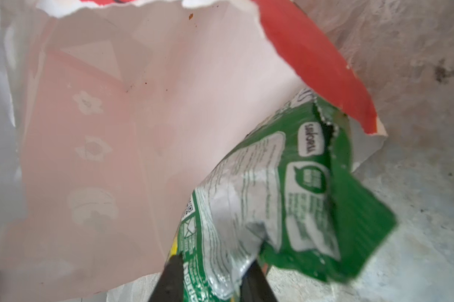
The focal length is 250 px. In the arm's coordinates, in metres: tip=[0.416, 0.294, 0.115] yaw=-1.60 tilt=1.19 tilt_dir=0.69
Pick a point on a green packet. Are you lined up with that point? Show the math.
Green packet: pixel (272, 194)
Going straight down, the gripper lands at: (221, 265)
Offset right in the picture: about 0.024 m
Offset up in the picture: about 0.024 m
Picture right, in the arm's axes = (cos(yaw), sin(yaw)) = (cos(-1.60), sin(-1.60)) = (-0.029, -1.000)
Picture up, in the arm's axes = (-sin(yaw), cos(yaw)) = (1.000, -0.029)
Move = offset right * picture right + offset up * picture up = 0.024 * (-0.029, -1.000) + 0.024 * (1.000, -0.029) = (0.023, -0.025) m
Goal = tip + move = (0.416, 0.294) + (0.023, -0.025) = (0.439, 0.269) m
Distance to move = sqrt(0.023^2 + (-0.025)^2) = 0.034 m
Lined up (within 0.02 m)? 0.034 >= 0.02, so no
